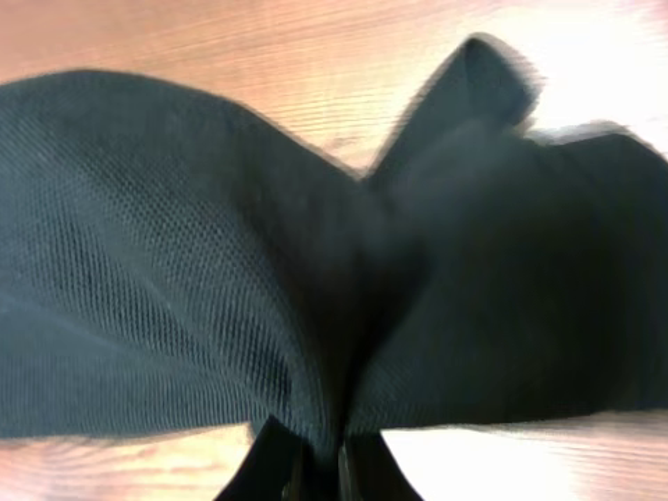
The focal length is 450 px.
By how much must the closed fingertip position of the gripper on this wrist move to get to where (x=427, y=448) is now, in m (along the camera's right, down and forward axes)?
(0.074, 0.114, 0.245)

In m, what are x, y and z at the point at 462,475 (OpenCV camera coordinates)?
(0.094, 0.164, 0.332)

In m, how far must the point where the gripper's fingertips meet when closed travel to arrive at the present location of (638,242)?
0.256

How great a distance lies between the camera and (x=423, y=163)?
321 mm

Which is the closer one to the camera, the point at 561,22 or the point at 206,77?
the point at 561,22

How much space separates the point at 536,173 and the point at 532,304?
9.0 centimetres

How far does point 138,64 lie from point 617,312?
0.439 metres

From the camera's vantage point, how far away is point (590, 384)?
0.257 metres

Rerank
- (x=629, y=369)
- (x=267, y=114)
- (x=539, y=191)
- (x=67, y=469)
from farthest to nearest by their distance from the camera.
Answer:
(x=67, y=469), (x=267, y=114), (x=539, y=191), (x=629, y=369)

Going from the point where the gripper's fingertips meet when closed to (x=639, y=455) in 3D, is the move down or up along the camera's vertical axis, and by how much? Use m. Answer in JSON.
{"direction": "down", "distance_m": 0.097}

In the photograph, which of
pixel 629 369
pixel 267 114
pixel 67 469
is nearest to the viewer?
pixel 629 369

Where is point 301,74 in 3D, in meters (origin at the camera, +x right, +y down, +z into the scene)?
(-0.027, -0.143, 0.365)

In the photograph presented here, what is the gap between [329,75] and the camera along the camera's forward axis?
0.357 meters

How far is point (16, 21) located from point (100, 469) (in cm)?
49.3

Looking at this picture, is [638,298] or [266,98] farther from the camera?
[266,98]

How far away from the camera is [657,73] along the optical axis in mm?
283

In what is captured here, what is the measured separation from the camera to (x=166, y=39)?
41.1 cm

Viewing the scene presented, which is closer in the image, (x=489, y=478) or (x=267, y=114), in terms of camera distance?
(x=489, y=478)

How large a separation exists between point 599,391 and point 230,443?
29.6 centimetres

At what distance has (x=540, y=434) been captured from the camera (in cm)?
31.3

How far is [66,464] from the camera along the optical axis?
1.554 ft

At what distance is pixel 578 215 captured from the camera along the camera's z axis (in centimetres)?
27.7

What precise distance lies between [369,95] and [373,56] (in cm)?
2.9

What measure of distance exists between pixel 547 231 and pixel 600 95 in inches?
4.01

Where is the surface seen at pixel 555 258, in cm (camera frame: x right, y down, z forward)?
(12.9, 0.4, 26.6)

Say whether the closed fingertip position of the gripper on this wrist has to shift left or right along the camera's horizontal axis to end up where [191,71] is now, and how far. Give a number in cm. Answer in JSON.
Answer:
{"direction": "left", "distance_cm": 12.6}

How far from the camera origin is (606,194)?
0.281 m
